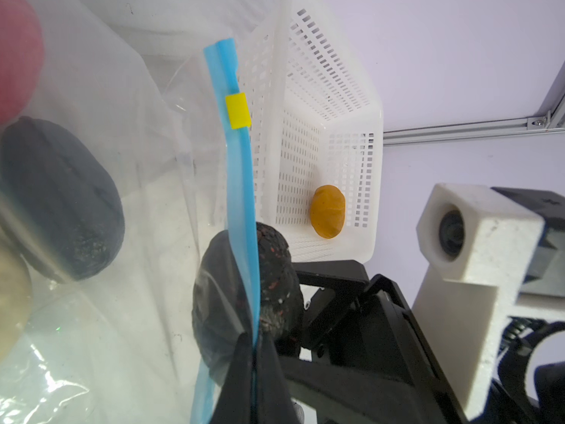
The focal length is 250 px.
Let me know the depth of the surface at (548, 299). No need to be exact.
10 cm

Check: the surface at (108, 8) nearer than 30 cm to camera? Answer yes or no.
yes

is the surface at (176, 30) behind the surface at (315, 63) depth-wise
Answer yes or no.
no

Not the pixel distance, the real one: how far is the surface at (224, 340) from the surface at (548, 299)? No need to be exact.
12 cm

